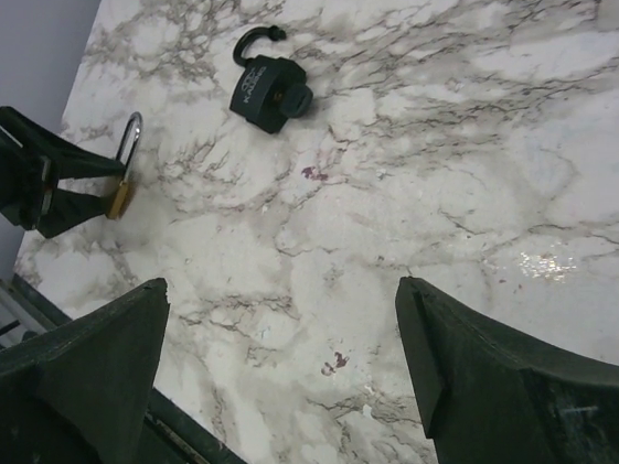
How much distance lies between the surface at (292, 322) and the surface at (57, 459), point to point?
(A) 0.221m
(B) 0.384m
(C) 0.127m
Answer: A
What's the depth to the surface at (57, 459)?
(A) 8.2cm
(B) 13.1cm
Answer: A
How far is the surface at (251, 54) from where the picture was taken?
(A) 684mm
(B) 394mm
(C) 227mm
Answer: B
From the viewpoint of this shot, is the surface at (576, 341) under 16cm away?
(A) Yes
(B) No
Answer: B
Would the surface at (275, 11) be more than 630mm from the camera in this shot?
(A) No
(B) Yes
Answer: A
